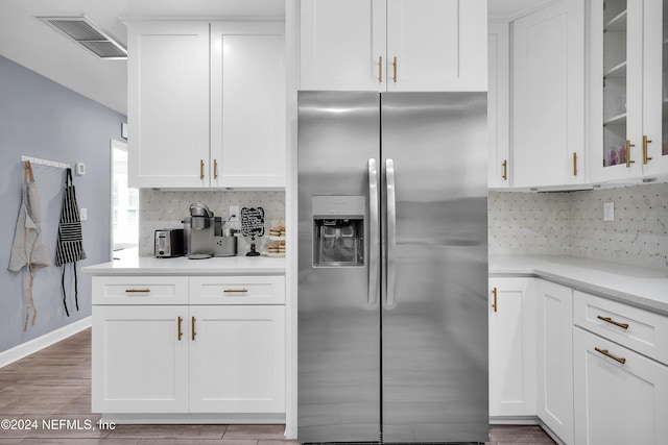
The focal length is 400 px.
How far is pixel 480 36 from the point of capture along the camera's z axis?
2031mm

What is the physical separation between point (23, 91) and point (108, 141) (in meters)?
1.25

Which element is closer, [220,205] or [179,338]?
[179,338]

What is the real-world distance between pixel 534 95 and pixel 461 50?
0.69 meters

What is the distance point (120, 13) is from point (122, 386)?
2284mm

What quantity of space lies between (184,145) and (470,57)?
1810mm

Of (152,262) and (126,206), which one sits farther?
(126,206)

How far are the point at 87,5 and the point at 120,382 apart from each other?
2284 mm

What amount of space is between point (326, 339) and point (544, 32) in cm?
219

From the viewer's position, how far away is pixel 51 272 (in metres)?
3.82

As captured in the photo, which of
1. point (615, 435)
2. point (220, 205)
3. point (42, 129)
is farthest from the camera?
point (42, 129)

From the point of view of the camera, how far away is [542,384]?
2146mm

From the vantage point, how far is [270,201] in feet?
9.72

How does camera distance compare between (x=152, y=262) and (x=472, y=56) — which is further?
(x=152, y=262)

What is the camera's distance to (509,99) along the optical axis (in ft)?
8.26

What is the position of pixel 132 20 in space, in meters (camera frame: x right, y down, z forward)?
(-1.31, -1.31, 2.56)

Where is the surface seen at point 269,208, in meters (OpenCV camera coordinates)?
(-0.48, -0.10, 2.96)

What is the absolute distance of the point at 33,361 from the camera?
336 cm

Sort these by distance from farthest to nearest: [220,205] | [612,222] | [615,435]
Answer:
[220,205] > [612,222] > [615,435]

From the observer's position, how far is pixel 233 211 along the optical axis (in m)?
2.95

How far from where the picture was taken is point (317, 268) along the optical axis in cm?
196

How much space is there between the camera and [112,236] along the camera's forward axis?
481 centimetres

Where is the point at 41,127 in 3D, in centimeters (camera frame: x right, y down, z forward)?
(-276, -89, 372)
